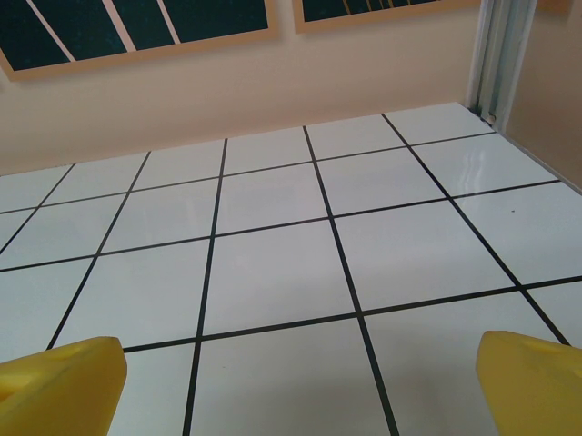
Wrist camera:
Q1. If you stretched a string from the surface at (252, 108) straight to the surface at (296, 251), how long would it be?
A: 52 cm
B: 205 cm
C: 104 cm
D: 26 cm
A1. D

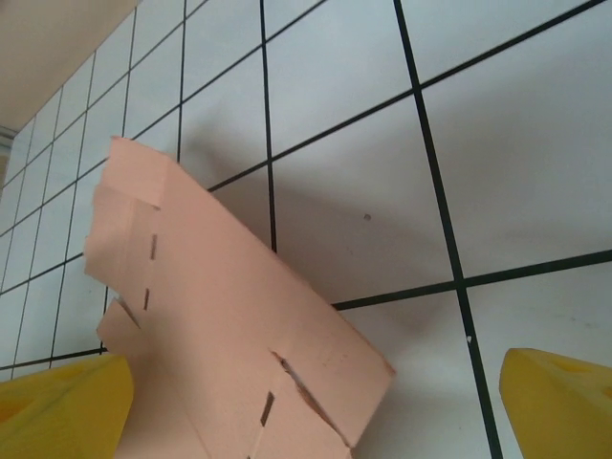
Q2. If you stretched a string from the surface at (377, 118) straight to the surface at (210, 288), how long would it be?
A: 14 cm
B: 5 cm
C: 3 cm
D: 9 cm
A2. A

